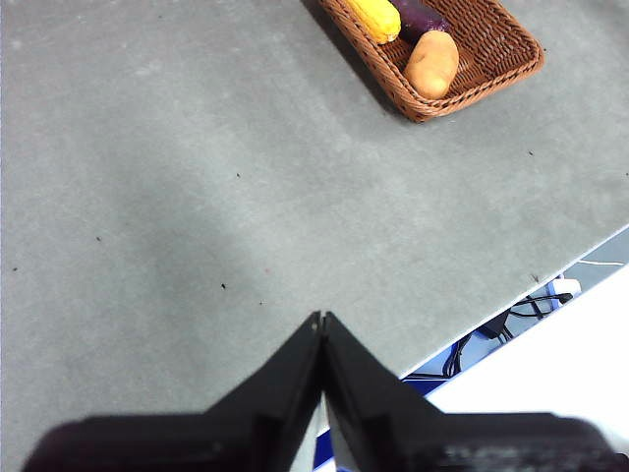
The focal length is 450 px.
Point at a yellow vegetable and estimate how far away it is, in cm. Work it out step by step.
Pixel: (433, 63)
Edge pixels: (412, 54), (455, 74)
Apparent size = √((455 - 412)² + (74 - 54)²) = 47 px
Physical size ≈ 5.5 cm
Distance = focal length × physical size / apparent size = 450 × 5.5 / 47 = 52.7 cm
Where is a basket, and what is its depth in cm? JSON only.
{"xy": [498, 53], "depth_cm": 54.6}
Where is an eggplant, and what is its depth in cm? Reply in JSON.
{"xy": [420, 19], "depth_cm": 55.3}
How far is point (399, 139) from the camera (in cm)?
51.2
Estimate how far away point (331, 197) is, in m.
0.469
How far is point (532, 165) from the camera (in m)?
0.524
